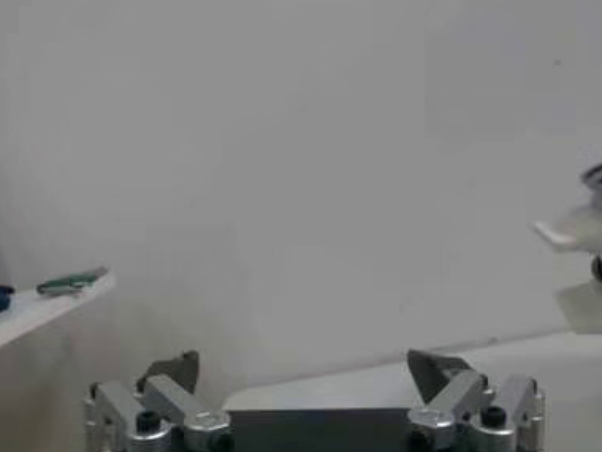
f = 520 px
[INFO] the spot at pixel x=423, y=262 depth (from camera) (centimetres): 69.5
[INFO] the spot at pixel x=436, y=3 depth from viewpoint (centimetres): 65.2
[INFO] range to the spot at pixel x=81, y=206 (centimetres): 76.4
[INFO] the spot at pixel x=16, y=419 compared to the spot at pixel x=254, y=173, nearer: spot at pixel x=254, y=173
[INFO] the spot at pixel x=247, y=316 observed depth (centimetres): 74.3
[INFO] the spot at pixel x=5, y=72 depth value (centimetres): 75.7
